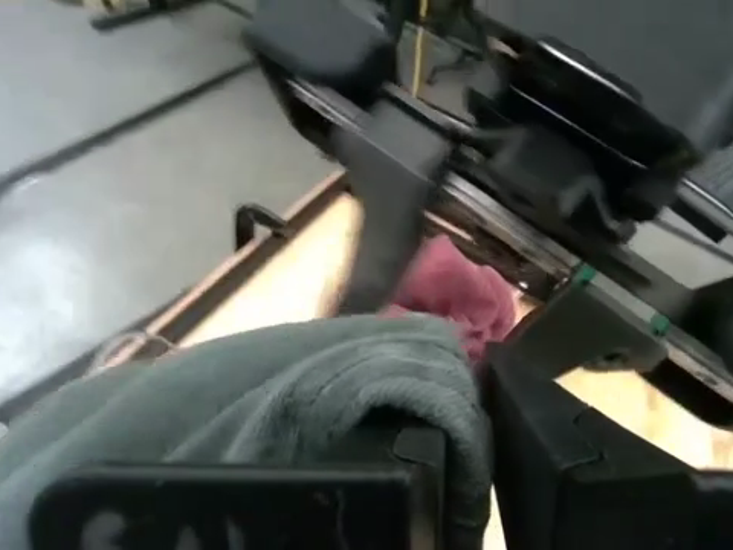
Query: Q: distance between the surface at column 301, row 281 and the surface at column 6, row 40?
A. 242 centimetres B. 120 centimetres
Result: A
Query: Q: distance between the surface at column 144, row 89 and the surface at column 2, row 339?
A. 133 centimetres B. 73 centimetres
Result: A
Query: Q: distance between the surface at column 710, row 115 and the surface at column 113, row 28?
A. 519 centimetres B. 893 centimetres C. 302 centimetres D. 176 centimetres
Result: C
Query: what is distance of the surface at column 6, row 40 to the camera
A. 377 centimetres B. 227 centimetres
Result: B
Query: Hey, which is nearer the camera, the surface at column 144, row 89 or the surface at column 2, row 339?
A. the surface at column 144, row 89 B. the surface at column 2, row 339
Result: B
Query: What's the range from the camera to the surface at column 113, row 28?
A. 1023 centimetres B. 254 centimetres C. 2053 centimetres D. 510 centimetres
Result: B
Query: What's the distance to the surface at column 643, row 103 from the camera position?
A. 6 centimetres B. 16 centimetres C. 10 centimetres
Result: C
